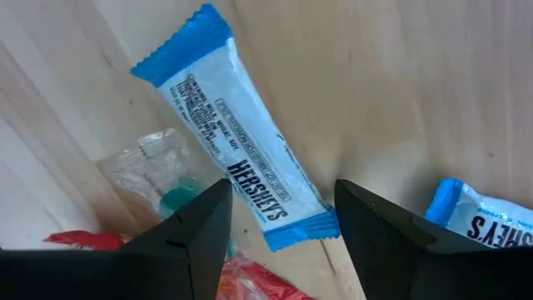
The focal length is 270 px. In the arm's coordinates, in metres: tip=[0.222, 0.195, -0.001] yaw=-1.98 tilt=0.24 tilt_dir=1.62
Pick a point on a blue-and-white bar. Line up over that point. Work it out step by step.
Blue-and-white bar: at (241, 158)
Spot straight below the gripper: (291, 195)
Gap right in the image ≈ -0.020 m
Gap up in the image ≈ 0.015 m
Image right, in the arm's axes = (cos(yaw), sin(yaw)) = (cos(-1.98), sin(-1.98)) = (-0.398, -0.917)
Image up, in the arm's axes = (-sin(yaw), cos(yaw)) = (0.917, -0.398)
Move = gap right · image right + gap up · image up = -0.020 · (-0.398, -0.917) + 0.015 · (0.917, -0.398) = (0.022, 0.012) m
Goal = tip + move = (0.222, 0.195) + (0.022, 0.012) = (0.244, 0.207) m
Length of the move = √(0.022² + 0.012²) = 0.025 m
Lined up already (within 0.02 m)? 0.025 ≥ 0.02, so no
